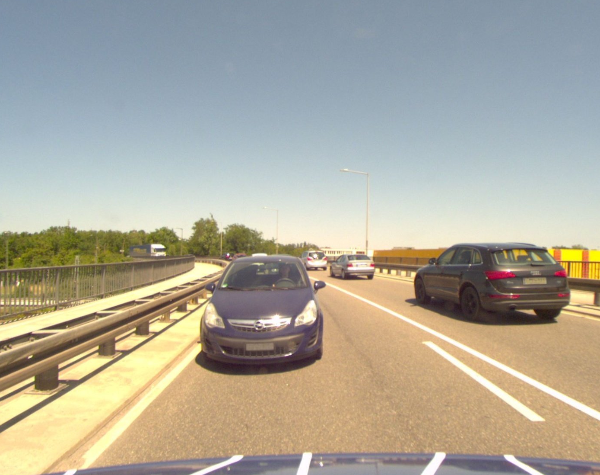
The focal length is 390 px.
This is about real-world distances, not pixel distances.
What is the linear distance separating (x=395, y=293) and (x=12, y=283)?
11.5 metres

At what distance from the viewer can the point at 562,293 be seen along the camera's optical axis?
6865 mm

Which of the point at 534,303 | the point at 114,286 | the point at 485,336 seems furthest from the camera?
the point at 114,286

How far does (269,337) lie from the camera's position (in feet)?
15.4

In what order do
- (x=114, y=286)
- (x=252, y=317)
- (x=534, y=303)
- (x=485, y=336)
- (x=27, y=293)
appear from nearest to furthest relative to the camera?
1. (x=252, y=317)
2. (x=534, y=303)
3. (x=485, y=336)
4. (x=27, y=293)
5. (x=114, y=286)

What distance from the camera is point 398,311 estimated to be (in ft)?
34.0

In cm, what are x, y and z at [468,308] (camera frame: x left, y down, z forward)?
(-357, 150, 813)

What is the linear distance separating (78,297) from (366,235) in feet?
92.0

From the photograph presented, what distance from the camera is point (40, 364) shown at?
3.43 metres

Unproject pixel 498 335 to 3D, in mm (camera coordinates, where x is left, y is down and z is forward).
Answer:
(-3754, 1845, 7243)

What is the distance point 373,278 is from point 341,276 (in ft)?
12.1

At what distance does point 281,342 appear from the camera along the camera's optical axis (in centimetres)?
473

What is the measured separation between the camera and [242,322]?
194 inches

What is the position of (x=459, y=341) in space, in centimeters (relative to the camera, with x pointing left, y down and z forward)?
(-288, 185, 689)

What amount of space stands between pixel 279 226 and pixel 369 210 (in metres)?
30.4

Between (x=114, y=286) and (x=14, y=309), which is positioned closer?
(x=14, y=309)

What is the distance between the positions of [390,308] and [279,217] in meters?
54.2

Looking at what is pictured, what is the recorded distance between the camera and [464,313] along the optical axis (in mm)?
9820

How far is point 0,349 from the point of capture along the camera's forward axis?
239 inches

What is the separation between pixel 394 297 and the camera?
13328 mm

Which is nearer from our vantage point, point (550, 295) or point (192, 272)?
point (550, 295)

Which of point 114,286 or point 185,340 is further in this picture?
point 114,286

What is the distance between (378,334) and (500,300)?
7.60ft
